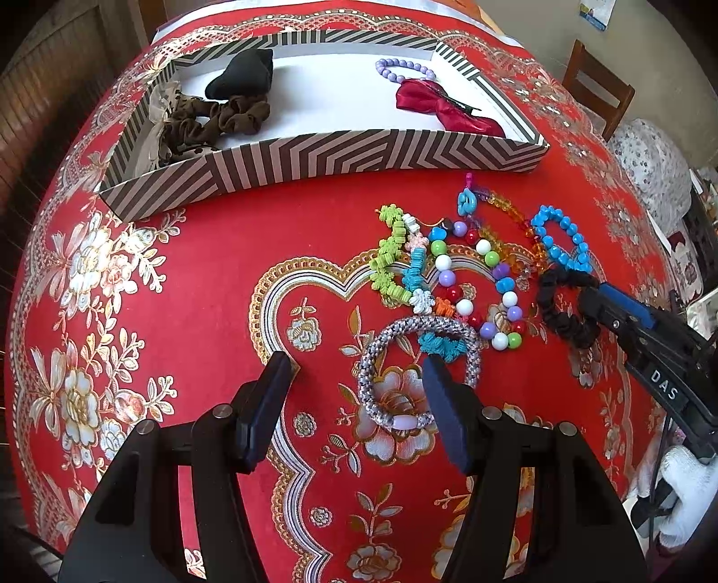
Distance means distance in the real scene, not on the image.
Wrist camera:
(1) How far is it from point (556, 368) over to point (282, 519)?
Solution: Somewhere around 0.18 m.
(2) Length of the straight line joining point (247, 319) and point (266, 85)?
Solution: Somewhere around 0.17 m.
(3) Give the depth of point (556, 368) relative to the camera.
Solution: Maybe 0.14 m.
(4) Find the distance between point (282, 519) and the camera.
Solution: Close to 0.10 m.
(5) Estimate the camera's range to point (426, 494).
Solution: About 0.11 m.
(6) Note to self: check how much farther point (348, 84) is from the camera than point (266, 85).
Solution: 0.05 m more distance.
